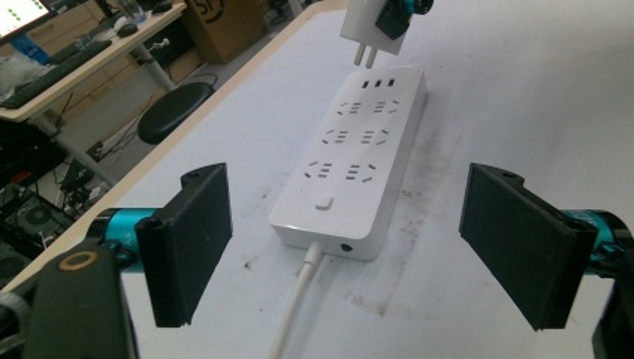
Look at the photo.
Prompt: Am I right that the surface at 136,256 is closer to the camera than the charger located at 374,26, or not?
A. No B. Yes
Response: B.

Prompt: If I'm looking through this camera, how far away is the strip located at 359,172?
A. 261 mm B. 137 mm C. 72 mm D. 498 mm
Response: A.

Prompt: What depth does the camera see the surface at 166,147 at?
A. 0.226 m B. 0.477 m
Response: B.

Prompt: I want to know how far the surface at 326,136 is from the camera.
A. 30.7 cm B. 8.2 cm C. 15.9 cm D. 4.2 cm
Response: A.

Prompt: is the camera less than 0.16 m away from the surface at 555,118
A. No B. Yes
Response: A.

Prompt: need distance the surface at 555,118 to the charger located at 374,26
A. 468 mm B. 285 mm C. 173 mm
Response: C.

